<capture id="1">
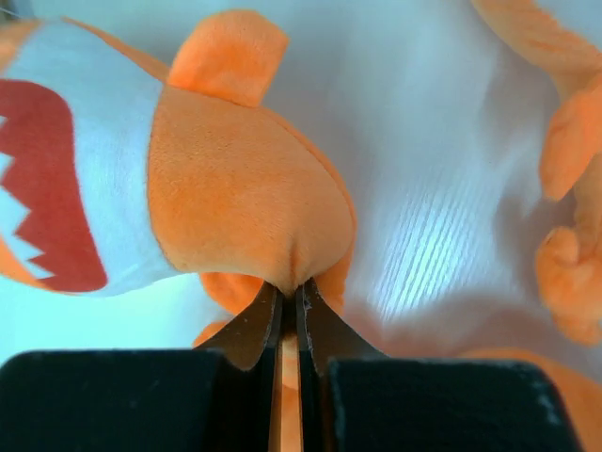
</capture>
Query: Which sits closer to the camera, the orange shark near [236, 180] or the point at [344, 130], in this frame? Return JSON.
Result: {"estimate": "orange shark near [236, 180]"}
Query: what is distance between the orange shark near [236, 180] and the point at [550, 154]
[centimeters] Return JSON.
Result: {"estimate_cm": 13.9}
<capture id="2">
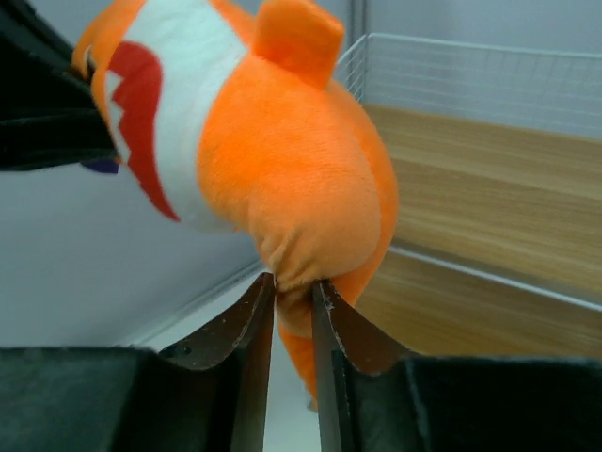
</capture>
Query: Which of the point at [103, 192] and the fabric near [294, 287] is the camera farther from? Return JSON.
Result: {"estimate": "point at [103, 192]"}
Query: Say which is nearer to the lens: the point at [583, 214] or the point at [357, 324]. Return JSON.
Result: {"estimate": "point at [357, 324]"}
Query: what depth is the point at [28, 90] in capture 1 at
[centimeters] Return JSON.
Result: {"estimate_cm": 11.6}
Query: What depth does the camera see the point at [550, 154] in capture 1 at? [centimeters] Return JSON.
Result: {"estimate_cm": 16.2}
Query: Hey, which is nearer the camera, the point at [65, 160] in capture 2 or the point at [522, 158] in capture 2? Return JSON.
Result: {"estimate": "point at [65, 160] in capture 2"}
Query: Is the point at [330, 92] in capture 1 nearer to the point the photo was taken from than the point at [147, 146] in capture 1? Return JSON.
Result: {"estimate": false}
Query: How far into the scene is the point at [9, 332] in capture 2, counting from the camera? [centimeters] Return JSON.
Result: {"estimate_cm": 57.6}
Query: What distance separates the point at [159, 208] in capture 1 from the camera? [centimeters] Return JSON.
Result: {"estimate_cm": 12.1}
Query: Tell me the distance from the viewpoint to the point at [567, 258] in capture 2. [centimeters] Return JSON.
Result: {"estimate_cm": 23.1}
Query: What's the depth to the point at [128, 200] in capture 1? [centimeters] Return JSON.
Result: {"estimate_cm": 12.1}
